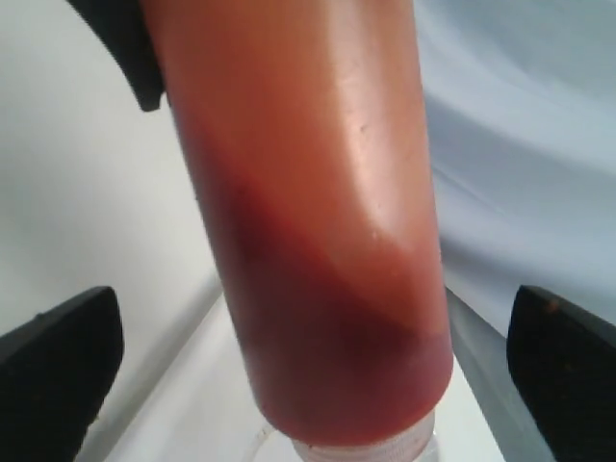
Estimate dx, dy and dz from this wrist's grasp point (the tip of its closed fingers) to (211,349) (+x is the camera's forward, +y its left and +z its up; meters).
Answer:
(0.133, 0.053, -0.040)

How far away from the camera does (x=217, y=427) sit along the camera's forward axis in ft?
0.756

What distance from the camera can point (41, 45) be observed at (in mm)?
295

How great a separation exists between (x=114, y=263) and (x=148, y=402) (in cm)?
7.2

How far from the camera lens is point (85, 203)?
0.823ft

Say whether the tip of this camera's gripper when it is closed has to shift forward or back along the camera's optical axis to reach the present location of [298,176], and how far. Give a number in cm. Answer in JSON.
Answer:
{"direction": "back", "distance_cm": 2.7}

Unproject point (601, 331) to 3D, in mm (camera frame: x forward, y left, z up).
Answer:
(92, -56, -23)

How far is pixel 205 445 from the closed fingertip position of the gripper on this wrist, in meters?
0.134

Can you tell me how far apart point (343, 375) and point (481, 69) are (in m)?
1.000

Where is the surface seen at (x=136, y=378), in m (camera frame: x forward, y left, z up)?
(0.215, 0.078, -0.075)

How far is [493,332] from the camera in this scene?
0.922 m

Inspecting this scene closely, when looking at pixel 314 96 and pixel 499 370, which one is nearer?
pixel 314 96

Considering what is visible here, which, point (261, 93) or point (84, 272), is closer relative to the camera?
point (261, 93)

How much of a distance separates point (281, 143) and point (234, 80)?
1.5 centimetres

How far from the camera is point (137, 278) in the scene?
0.246 metres

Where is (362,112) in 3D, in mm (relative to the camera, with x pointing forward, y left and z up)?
(92, -10, 19)

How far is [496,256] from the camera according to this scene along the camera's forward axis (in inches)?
36.37

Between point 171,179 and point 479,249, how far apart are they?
0.769 metres

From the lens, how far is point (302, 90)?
8.8 cm

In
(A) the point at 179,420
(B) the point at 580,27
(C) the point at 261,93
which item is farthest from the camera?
(B) the point at 580,27

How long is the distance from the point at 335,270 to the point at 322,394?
32 millimetres

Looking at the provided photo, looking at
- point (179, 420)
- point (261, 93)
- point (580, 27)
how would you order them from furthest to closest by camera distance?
point (580, 27) → point (179, 420) → point (261, 93)

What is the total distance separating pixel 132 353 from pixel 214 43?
0.579 ft

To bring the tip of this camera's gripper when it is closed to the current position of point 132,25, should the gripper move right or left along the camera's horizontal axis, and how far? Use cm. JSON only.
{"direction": "left", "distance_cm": 3.8}

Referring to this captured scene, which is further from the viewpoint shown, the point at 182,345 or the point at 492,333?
the point at 492,333

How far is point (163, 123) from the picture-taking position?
33.6 centimetres

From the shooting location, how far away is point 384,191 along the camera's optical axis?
98 mm
